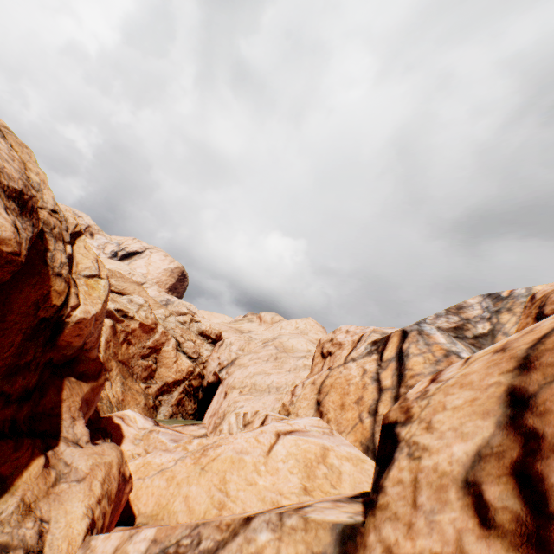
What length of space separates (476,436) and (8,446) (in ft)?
32.5

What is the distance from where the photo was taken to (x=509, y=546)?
9.12 feet

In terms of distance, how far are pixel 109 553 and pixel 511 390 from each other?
850cm

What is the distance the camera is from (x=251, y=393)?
64.4 ft

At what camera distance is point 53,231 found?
9930 mm

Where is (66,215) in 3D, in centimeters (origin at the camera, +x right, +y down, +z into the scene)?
(-971, -281, 1276)

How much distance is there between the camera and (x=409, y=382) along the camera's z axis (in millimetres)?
11336

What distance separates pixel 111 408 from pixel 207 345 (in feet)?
42.4

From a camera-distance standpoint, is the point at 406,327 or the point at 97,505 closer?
the point at 97,505

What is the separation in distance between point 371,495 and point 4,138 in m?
14.7

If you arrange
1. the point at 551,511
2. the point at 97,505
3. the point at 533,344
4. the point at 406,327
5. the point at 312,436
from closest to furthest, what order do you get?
the point at 551,511 → the point at 533,344 → the point at 97,505 → the point at 312,436 → the point at 406,327

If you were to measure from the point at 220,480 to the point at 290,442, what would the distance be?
3042 mm

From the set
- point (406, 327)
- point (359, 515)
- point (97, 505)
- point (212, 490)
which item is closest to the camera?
point (359, 515)

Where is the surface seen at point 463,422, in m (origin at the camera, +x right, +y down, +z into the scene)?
(2.96, 2.31, 4.39)

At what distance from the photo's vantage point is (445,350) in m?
11.2

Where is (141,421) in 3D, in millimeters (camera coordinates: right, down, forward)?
(-9094, 9733, 18594)

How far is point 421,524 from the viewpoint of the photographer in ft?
12.2

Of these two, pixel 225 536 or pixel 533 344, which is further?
pixel 225 536

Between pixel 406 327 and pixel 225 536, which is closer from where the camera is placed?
pixel 225 536

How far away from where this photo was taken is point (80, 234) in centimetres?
1302

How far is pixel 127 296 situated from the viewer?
87.2 ft

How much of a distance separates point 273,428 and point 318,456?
2559 mm

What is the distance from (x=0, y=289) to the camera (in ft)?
24.0
